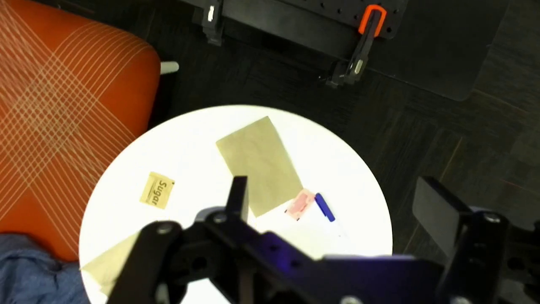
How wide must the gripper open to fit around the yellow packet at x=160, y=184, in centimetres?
4 centimetres
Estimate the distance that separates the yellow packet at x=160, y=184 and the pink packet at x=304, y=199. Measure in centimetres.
27 centimetres
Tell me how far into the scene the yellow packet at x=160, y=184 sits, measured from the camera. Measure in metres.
0.56 metres
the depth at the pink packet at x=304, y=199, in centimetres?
59 centimetres
